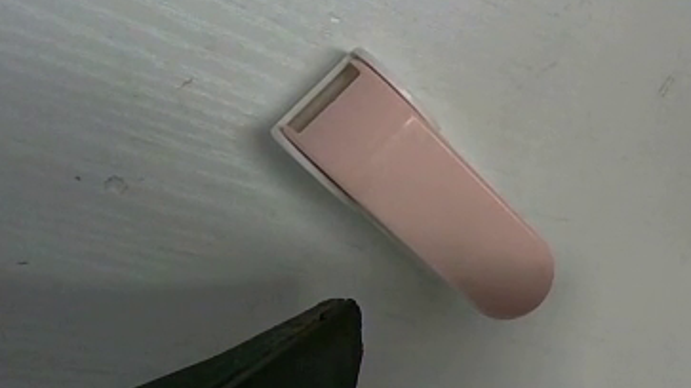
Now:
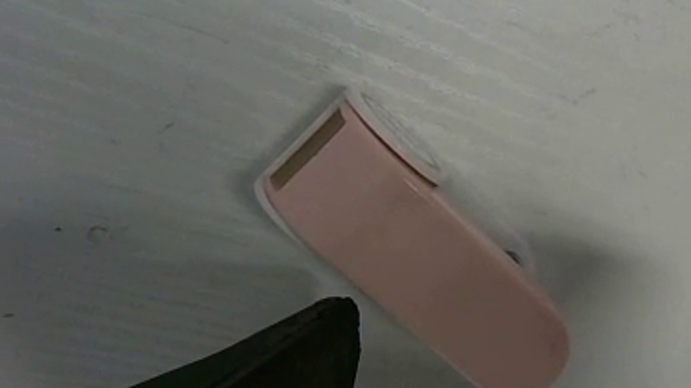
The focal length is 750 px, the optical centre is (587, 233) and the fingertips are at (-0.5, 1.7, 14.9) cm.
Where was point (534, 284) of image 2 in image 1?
[523, 220]
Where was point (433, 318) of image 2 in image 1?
[440, 246]
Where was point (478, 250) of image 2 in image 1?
[480, 185]
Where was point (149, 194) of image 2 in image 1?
[165, 147]
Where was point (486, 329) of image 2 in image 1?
[486, 257]
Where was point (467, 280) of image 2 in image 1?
[470, 212]
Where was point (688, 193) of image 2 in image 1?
[634, 158]
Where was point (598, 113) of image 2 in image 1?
[558, 84]
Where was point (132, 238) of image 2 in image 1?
[146, 189]
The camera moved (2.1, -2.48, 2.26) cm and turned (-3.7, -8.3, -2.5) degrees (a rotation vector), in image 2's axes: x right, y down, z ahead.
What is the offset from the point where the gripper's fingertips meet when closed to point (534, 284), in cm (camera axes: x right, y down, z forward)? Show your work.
Same point in image 1: (523, 220)
Lens distortion: small
With the camera's turn undone = (523, 220) rotated by (3.7, 8.3, 2.5) degrees = (634, 171)
Shift in y = 171 - 284 = -113 px
Pixels from centre = 171 - 233 = -62 px
Depth = (focal length * move down - pixels from centre * move ahead) / shift = (750 * (-2.48) - (-62) * 2.26) / (-113) = (-1860 - (-140.12)) / (-113) = -1719.88 / (-113) = 15.2 cm
Right of the camera = (x - centre x) * depth / focal length = (534 - 587) * 15.2 / 750 = -1.1 cm
Down from the camera = (y - centre y) * depth / focal length = (284 - 233) * 15.2 / 750 = 1.0 cm
From the fingertips = (right, down, depth) - fingertips = (-1.1, 1.0, 15.2) - (-0.5, 1.7, 14.9) = (-0.6, -0.7, 0.3) cm
Between the fingers? maybe
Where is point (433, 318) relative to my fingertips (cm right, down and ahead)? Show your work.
Same point in image 1: (440, 246)
Lens distortion: small
With the camera's turn undone = (440, 246) rotated by (3.7, 8.3, 2.5) degrees = (551, 194)
Shift in y = 194 - 318 = -124 px
Pixels from centre = 194 - 233 = -39 px
Depth = (focal length * move down - pixels from centre * move ahead) / shift = (750 * (-2.48) - (-39) * 2.26) / (-124) = (-1860 - (-88.14)) / (-124) = -1771.86 / (-124) = 14.3 cm
Right of the camera = (x - centre x) * depth / focal length = (433 - 587) * 14.3 / 750 = -2.9 cm
Down from the camera = (y - centre y) * depth / focal length = (318 - 233) * 14.3 / 750 = 1.6 cm
From the fingertips = (right, down, depth) - fingertips = (-2.9, 1.6, 14.3) - (-0.5, 1.7, 14.9) = (-2.4, -0.1, -0.6) cm
Between the fingers? maybe
